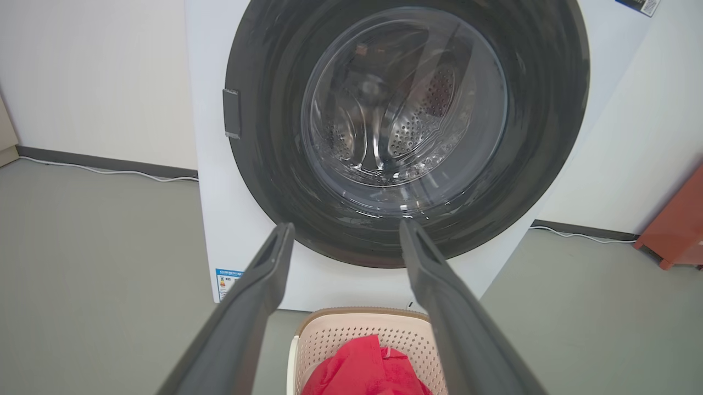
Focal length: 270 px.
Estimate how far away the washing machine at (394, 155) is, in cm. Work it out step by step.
Real size ~ 54.9 cm
Edges: (197, 155), (573, 155)
Size in the image = 573 - 197 = 376 px
Depth = focal length * real size / size in the image = 270 * 54.9 / 376 = 39.4 cm
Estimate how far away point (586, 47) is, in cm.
30.4
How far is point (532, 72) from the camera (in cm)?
32.8
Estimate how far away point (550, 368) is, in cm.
59.6
